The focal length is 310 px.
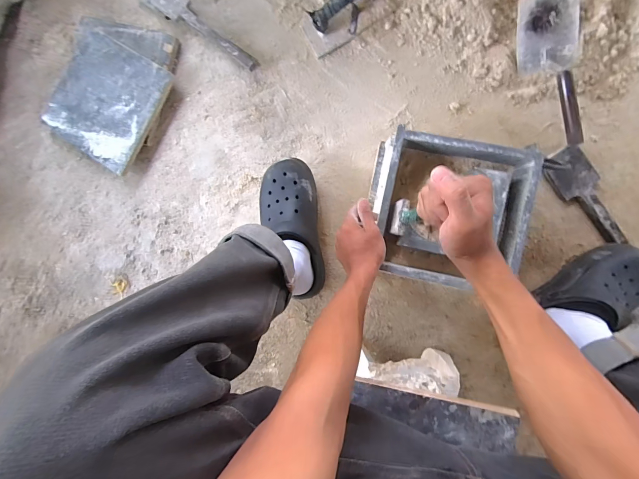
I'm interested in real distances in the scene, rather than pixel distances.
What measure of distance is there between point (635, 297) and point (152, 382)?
742 mm

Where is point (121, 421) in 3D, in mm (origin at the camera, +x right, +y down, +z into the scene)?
(-110, 101, 172)

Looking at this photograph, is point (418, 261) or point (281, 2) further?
point (281, 2)

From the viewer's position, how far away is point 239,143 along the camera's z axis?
0.668 metres

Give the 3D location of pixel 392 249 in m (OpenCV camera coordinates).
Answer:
(0.125, 0.017, 0.541)

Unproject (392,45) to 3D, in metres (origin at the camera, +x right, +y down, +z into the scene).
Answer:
(0.149, -0.399, 0.635)

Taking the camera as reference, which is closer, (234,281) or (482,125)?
(234,281)

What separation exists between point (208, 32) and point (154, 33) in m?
0.126

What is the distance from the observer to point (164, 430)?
194 millimetres

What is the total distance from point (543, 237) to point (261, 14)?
0.746 meters

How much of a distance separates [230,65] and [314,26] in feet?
0.647

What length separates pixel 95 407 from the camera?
0.569ft

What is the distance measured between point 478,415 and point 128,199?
2.641 ft

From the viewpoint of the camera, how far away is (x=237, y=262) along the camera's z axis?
1.195 feet

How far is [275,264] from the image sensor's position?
0.430m

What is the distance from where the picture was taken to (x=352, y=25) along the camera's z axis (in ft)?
2.067

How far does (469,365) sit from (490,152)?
42.7 cm

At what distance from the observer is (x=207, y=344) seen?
265 mm

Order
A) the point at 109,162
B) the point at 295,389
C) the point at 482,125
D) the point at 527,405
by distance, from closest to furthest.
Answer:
the point at 295,389
the point at 527,405
the point at 482,125
the point at 109,162

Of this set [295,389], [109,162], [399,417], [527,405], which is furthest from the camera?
[109,162]

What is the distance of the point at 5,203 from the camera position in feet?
2.485

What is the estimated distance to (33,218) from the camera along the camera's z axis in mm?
743
